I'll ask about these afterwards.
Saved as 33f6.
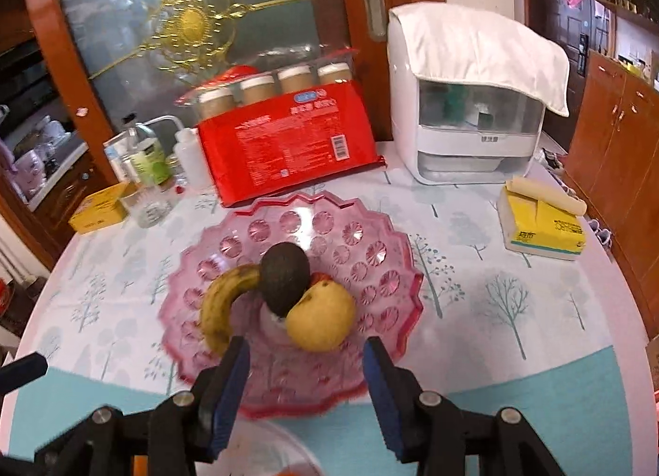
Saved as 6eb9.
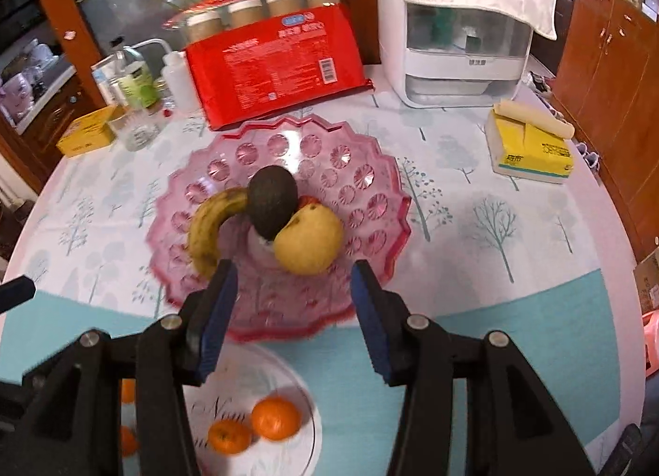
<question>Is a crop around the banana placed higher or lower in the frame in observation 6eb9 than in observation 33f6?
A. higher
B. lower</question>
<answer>A. higher</answer>
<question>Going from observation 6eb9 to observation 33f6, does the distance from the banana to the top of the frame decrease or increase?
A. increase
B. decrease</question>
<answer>A. increase</answer>
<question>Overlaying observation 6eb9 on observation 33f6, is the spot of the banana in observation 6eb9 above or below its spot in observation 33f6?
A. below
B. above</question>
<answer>B. above</answer>
